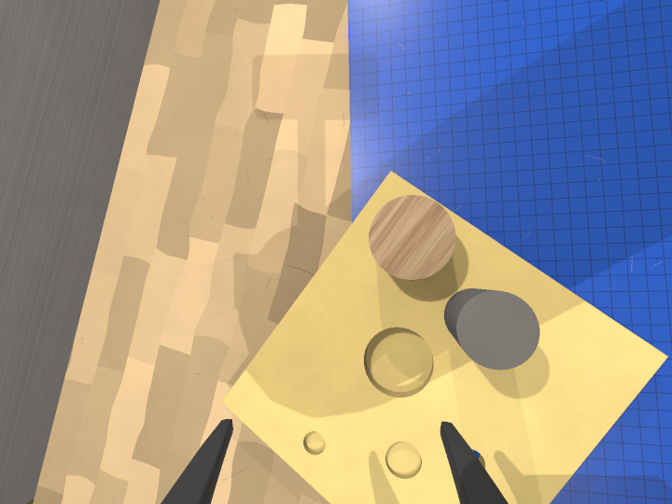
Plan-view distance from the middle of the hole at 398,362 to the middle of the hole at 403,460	57 mm
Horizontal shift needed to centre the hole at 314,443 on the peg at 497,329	124 mm
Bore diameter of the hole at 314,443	14 mm
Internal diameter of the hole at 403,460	21 mm
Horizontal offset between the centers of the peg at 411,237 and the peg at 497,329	56 mm
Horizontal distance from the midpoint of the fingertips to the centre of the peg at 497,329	64 mm
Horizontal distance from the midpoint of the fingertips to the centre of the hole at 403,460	61 mm
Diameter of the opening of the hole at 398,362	42 mm
